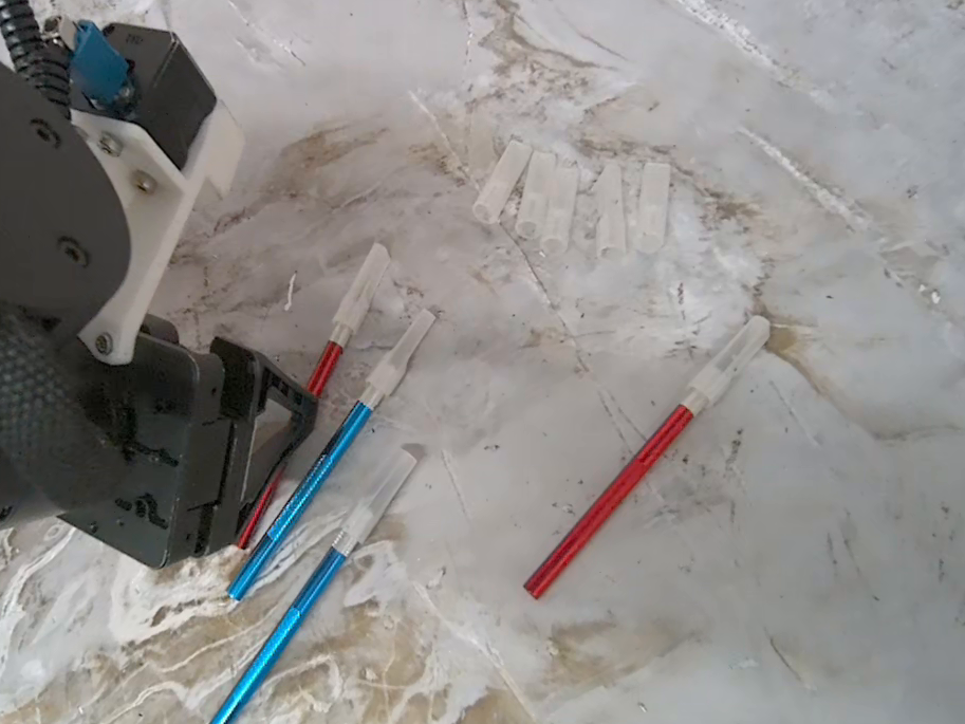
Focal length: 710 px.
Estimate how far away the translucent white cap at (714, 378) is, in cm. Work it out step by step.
Real size: about 4.9 cm
Opposite edges: (687, 410), (765, 320)
Size in the image = sqrt((765 - 687)^2 + (410 - 320)^2) = 119 px
Depth = focal length * real size / size in the image = 710 * 4.9 / 119 = 29.2 cm
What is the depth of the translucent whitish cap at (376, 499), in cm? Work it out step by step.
Real size: about 5.3 cm
Opposite edges: (337, 552), (415, 447)
Size in the image = sqrt((415 - 337)^2 + (552 - 447)^2) = 131 px
Depth = focal length * real size / size in the image = 710 * 5.3 / 131 = 28.7 cm
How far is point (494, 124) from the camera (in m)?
0.352
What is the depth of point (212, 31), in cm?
40.1
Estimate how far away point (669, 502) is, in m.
0.284
